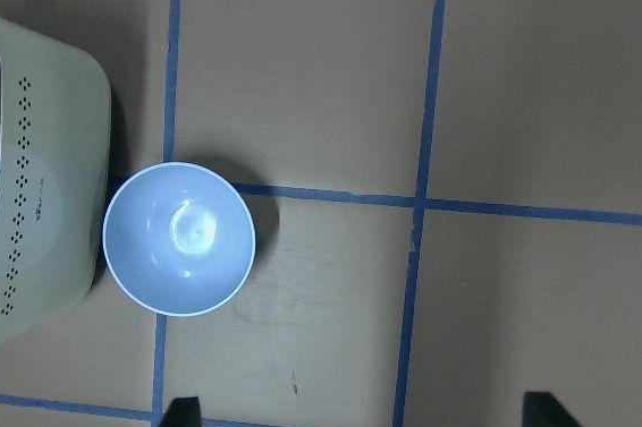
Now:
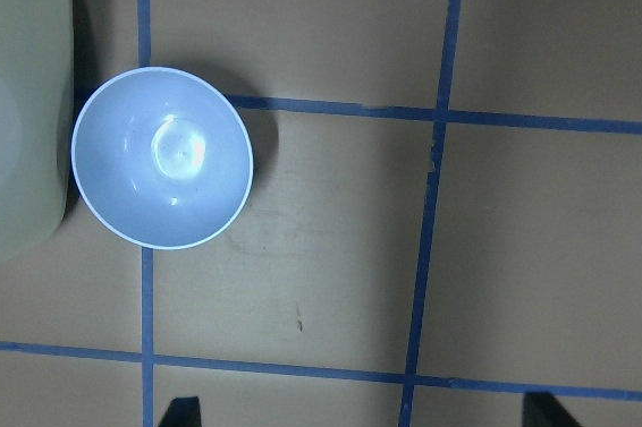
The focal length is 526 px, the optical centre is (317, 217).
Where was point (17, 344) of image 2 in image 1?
[40, 401]
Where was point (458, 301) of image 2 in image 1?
[439, 370]
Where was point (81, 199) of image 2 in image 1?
[107, 271]
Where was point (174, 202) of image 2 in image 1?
[186, 274]
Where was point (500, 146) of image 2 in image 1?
[472, 230]
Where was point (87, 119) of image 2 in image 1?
[118, 204]
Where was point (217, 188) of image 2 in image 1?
[224, 263]
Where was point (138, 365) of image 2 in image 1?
[147, 423]
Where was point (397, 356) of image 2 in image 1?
[384, 420]
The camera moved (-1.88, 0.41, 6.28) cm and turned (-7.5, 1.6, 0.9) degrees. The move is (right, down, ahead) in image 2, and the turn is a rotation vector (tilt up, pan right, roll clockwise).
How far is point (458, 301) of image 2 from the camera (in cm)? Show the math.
In image 1: (439, 370)
Lens distortion: small
Without the rotation = (439, 370) rotated by (7.5, -1.6, -0.9) degrees = (422, 295)
Parallax in x = 422 − 458 = -36 px
Pixels from centre = 422 − 317 = 105 px
Depth = (focal length × move right − pixels from centre × move ahead) / parallax = (526 × (-1.88) − 105 × 6.28) / (-36) = (-988.88 − 659.4) / (-36) = -1648.28 / (-36) = 45.8 cm
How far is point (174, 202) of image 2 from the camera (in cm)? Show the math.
In image 1: (186, 274)
Lens distortion: small
Without the rotation = (186, 274) rotated by (7.5, -1.6, -0.9) degrees = (171, 207)
Parallax in y = 207 − 202 = 5 px, too small to triangulate
Depth by eye ≈ 44.0 cm
